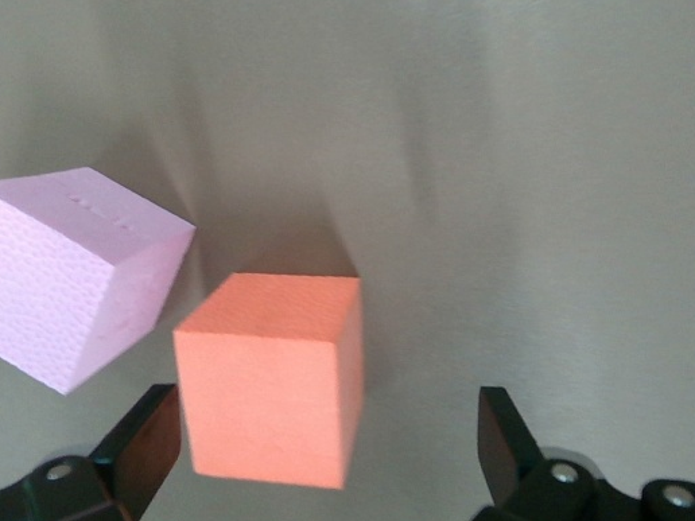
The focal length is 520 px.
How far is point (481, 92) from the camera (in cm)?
21.0
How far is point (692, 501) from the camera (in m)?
0.09
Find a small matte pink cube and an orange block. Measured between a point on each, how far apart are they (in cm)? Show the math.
Small matte pink cube: at (62, 271), depth ≈ 18.5 cm
Orange block: at (268, 352), depth ≈ 18.4 cm
Offset in the image plane ≈ 7.9 cm
Depth offset = 18.5 - 18.4 = 0.1 cm
Straight-line distance = √(offset in the image plane² + depth offset²) = √(7.9² + 0.1²) = 7.9 cm
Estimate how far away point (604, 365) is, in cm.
23.1
